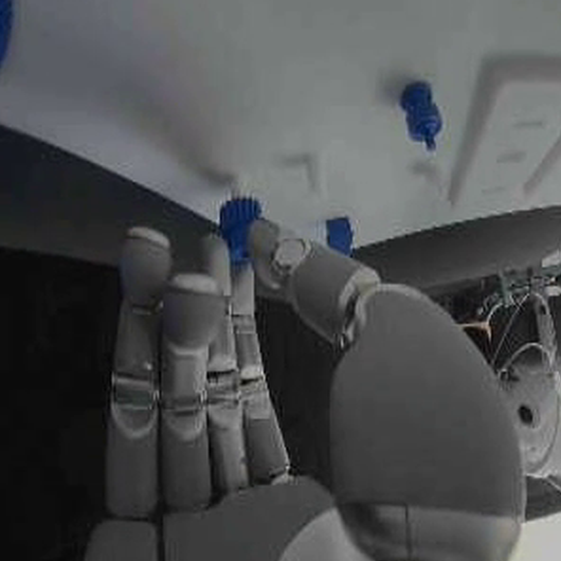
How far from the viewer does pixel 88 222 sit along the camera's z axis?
14.4cm

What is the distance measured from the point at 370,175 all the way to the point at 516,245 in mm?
335

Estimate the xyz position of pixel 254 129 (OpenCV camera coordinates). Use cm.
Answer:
(-1.1, -5.2, 10.5)

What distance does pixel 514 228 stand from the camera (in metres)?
0.229

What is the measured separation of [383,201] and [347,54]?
0.112m

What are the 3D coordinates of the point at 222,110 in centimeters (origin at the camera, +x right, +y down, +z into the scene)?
(-2.3, -5.4, 9.3)

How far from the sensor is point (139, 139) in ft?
0.306

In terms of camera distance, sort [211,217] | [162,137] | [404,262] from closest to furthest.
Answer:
[162,137] → [211,217] → [404,262]

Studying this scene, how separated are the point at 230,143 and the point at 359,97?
0.185ft

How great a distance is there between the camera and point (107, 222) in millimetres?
151

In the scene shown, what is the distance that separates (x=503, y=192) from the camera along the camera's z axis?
148 millimetres

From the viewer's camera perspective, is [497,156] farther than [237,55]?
Yes

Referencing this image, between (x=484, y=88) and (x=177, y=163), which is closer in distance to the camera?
(x=484, y=88)

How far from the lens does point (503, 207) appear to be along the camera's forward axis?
6.84 inches

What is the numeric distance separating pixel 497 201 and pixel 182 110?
0.740ft

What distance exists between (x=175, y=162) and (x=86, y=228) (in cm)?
9.4

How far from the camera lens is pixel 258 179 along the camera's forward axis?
136 millimetres

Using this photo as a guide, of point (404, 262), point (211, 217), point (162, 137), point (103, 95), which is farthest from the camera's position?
point (404, 262)

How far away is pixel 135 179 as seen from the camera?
0.113 m

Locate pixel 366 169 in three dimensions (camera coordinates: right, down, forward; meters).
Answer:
(0.048, -0.052, 0.138)

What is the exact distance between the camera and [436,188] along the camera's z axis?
0.515 ft

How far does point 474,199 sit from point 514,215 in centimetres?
10.7

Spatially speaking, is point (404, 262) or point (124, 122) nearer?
point (124, 122)
